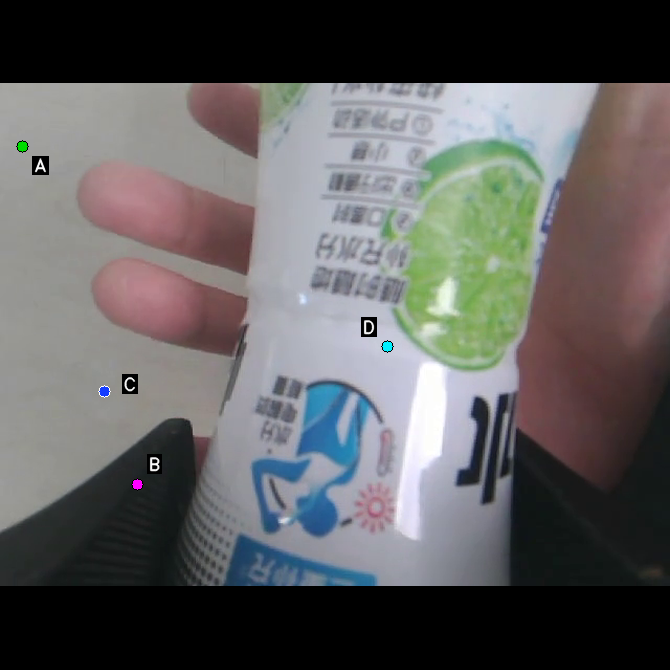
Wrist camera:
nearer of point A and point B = point B
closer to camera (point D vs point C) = point D
